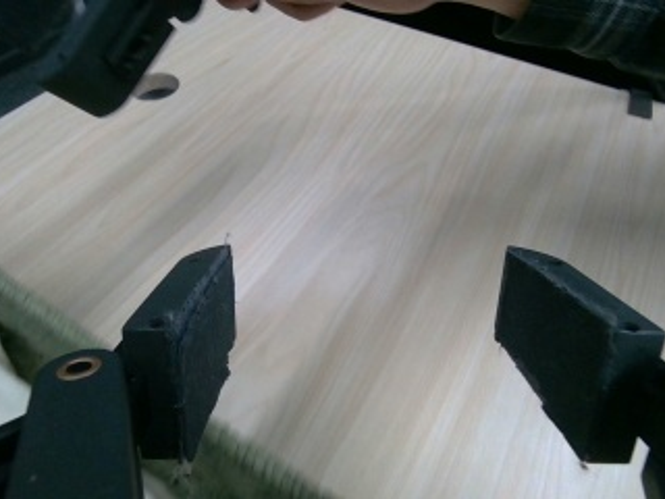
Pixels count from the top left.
depth of pixel (x=104, y=362) (metres) = 0.065
more distant: pixel (x=379, y=23) or pixel (x=244, y=100) = pixel (x=379, y=23)
camera-to-pixel (x=607, y=127) distance (metres) = 0.433
